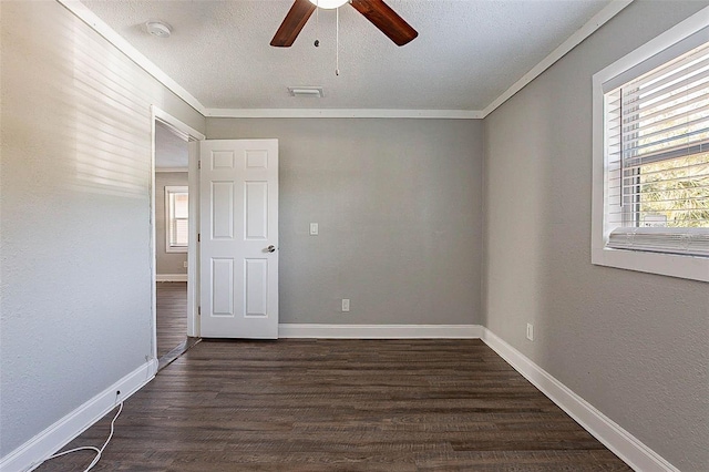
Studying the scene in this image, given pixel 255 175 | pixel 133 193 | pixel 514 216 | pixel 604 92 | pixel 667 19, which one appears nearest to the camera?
pixel 667 19

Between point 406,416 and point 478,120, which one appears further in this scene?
point 478,120

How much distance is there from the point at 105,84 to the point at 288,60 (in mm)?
1204

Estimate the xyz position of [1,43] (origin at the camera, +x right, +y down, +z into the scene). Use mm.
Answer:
(-1580, -860, 1572)

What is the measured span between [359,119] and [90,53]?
2.29 meters

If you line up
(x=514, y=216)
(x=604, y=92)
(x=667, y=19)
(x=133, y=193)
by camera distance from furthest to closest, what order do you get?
1. (x=514, y=216)
2. (x=133, y=193)
3. (x=604, y=92)
4. (x=667, y=19)

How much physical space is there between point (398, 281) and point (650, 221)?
2.30 meters

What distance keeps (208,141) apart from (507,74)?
9.33 feet

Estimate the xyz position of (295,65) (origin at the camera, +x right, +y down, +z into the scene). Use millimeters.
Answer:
(-453, -1300, 2686)

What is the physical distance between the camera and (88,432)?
6.56 ft

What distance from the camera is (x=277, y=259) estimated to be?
357 cm

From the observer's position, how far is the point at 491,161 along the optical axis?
11.5 feet

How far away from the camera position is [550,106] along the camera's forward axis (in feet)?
8.13

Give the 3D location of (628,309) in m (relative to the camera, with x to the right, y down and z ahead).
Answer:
(1.40, 0.38, 1.79)

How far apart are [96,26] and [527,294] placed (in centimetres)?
345

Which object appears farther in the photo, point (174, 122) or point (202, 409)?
point (174, 122)

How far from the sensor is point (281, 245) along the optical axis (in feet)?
12.2

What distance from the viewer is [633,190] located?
1.86 m

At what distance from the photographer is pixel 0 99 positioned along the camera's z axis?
61.6 inches

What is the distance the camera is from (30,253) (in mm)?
1714

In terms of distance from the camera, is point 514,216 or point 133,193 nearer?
point 133,193

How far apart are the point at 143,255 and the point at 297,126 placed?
1957 millimetres

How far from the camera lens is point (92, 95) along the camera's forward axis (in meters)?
2.13
